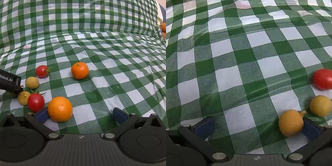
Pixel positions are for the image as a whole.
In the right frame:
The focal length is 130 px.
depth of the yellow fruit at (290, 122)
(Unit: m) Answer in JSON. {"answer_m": 0.131}
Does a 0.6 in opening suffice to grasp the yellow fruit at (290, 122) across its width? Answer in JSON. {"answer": false}
